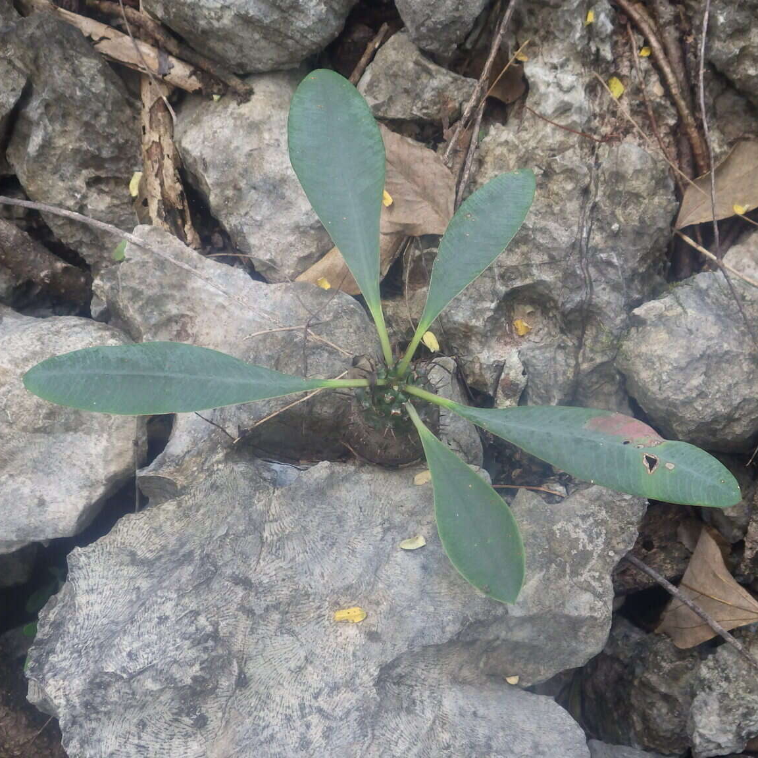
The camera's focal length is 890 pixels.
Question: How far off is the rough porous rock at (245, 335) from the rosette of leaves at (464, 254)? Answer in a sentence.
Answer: The Euclidean distance from the rosette of leaves at (464, 254) to the rough porous rock at (245, 335) measures 10.7 cm.

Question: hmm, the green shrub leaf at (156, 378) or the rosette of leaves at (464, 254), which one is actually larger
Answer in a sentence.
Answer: In actual size, the bigger of the rosette of leaves at (464, 254) and the green shrub leaf at (156, 378) is the rosette of leaves.

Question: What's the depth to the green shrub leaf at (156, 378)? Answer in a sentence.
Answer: The camera's distance to the green shrub leaf at (156, 378) comes out to 29.7 cm.

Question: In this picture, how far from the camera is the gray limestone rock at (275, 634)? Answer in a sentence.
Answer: The gray limestone rock at (275, 634) is at a depth of 32.3 cm.

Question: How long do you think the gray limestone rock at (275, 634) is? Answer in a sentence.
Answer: The true length of the gray limestone rock at (275, 634), not its pixel size, is 21.1 cm.

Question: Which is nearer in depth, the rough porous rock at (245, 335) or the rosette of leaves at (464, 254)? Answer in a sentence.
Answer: In the comparison between the rough porous rock at (245, 335) and the rosette of leaves at (464, 254), the closer to the camera is the rosette of leaves.

